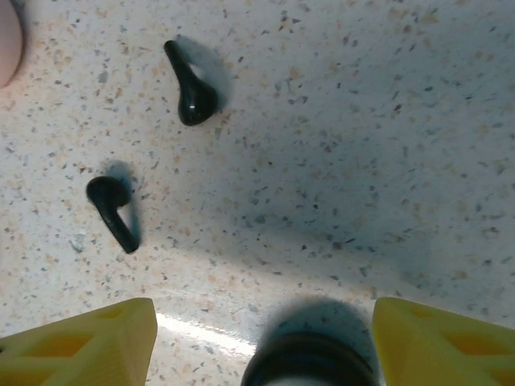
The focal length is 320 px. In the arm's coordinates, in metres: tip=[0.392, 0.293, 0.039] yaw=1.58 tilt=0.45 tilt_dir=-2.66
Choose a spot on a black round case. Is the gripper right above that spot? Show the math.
Black round case: pixel (310, 362)
Spot straight below the gripper: (278, 284)
Error right in the image ≈ 0.014 m
Error up in the image ≈ -0.022 m
Image right, in the arm's axes = (cos(yaw), sin(yaw)) = (cos(1.58), sin(1.58)) = (-0.009, 1.000)
Image up, in the arm's axes = (-sin(yaw), cos(yaw)) = (-1.000, -0.009)
Move = error right × image right + error up × image up = 0.014 × (-0.009, 1.000) + (-0.022) × (-1.000, -0.009) = (0.022, 0.014) m
Goal = tip + move = (0.392, 0.293) + (0.022, 0.014) = (0.414, 0.307) m
Distance to move = √(0.022² + 0.014²) = 0.026 m
Lined up (within 0.02 m)? 0.026 ≥ 0.02, so no
